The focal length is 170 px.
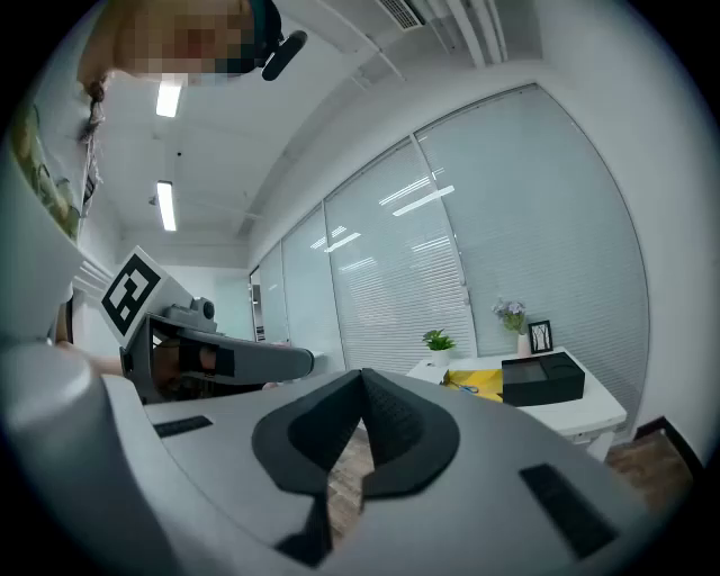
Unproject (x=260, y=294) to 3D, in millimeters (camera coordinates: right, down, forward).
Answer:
(-2148, 166, 3295)

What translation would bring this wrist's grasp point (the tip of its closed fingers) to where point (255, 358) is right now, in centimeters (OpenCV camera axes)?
(-7.1, 0.0, 0.1)

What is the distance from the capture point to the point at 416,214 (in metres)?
1.09

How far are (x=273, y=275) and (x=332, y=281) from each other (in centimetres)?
161.5

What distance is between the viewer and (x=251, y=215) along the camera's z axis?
3130mm

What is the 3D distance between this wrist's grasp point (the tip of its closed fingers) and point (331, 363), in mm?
1756

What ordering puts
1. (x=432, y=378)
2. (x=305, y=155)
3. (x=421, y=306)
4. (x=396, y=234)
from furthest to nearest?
(x=305, y=155), (x=396, y=234), (x=421, y=306), (x=432, y=378)

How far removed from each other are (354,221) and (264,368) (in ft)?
4.99

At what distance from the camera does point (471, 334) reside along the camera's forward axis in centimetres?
84.0

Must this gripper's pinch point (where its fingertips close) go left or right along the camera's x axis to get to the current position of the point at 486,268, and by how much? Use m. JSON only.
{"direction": "right", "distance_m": 0.699}

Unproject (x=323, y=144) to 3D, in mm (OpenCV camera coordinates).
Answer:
(-513, -1914, 1868)

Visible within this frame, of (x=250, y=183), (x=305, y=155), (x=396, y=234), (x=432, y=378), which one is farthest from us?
(x=250, y=183)

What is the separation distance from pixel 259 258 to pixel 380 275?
3.08 metres

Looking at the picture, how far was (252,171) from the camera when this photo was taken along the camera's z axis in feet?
7.28

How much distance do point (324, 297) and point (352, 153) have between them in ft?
5.09

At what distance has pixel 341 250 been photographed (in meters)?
1.59

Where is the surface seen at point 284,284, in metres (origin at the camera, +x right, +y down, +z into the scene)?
(-1.170, -0.035, 2.430)

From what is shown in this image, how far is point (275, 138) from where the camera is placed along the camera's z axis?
70.66 inches

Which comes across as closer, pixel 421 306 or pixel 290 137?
pixel 421 306

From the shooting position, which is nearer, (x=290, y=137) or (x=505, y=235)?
(x=505, y=235)

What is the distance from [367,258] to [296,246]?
127.5 cm

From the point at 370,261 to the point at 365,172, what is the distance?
86.3 cm

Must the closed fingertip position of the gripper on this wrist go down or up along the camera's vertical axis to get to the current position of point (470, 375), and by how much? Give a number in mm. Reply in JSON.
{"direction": "down", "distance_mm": 317}

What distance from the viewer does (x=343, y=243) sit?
157.2cm

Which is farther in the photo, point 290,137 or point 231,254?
point 231,254

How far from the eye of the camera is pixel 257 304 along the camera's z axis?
3610mm

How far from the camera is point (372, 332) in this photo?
1333 millimetres
